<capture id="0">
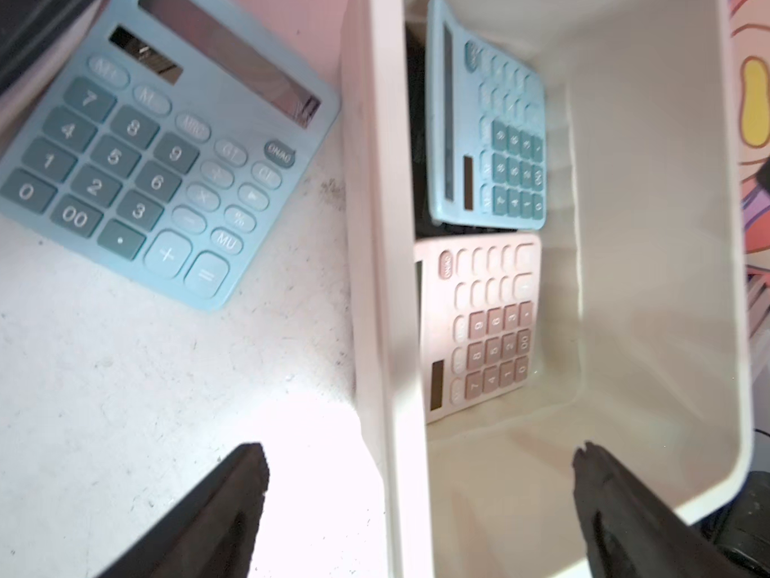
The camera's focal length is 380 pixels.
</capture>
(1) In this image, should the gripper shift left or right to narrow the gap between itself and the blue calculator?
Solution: left
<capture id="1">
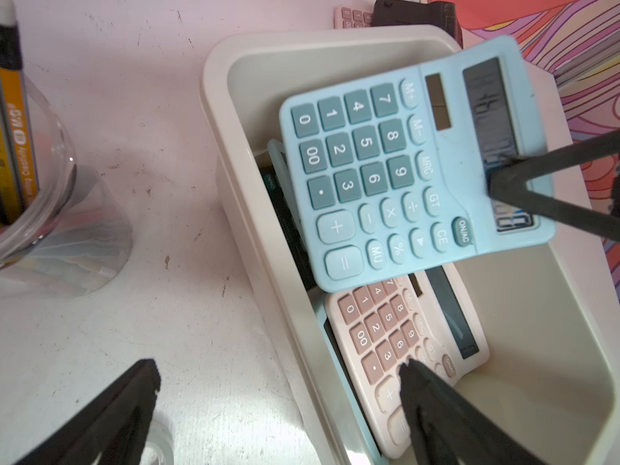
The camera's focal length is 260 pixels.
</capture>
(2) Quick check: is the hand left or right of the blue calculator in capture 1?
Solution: left
